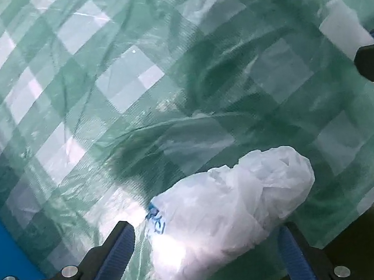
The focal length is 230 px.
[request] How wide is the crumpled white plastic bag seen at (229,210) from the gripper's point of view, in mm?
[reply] approx. 49 mm
